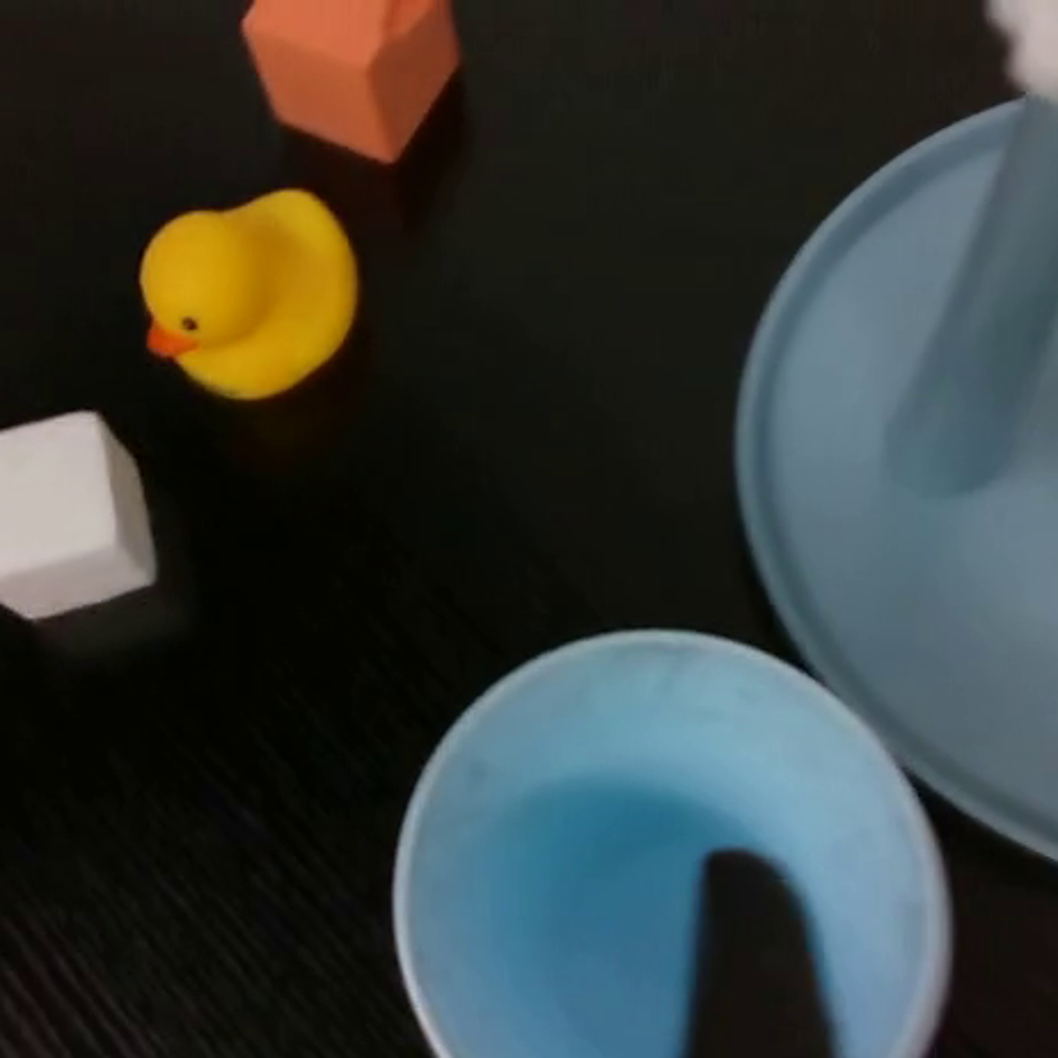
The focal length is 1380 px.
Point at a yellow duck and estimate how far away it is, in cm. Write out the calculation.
Position in the image: (250, 287)
Edge pixels: (151, 322), (356, 274)
Apparent size = sqrt((356 - 151)^2 + (322 - 274)^2) = 211 px
True size ≈ 5.4 cm
Depth = focal length * true size / apparent size = 1380 * 5.4 / 211 = 35.3 cm
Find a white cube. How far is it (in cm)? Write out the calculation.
Position in the image: (56, 520)
Edge pixels: (31, 425), (74, 608)
Apparent size = sqrt((74 - 31)^2 + (608 - 425)^2) = 188 px
True size ≈ 4.6 cm
Depth = focal length * true size / apparent size = 1380 * 4.6 / 188 = 33.8 cm
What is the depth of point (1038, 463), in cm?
31.5
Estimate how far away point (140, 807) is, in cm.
31.9
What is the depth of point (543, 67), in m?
0.383
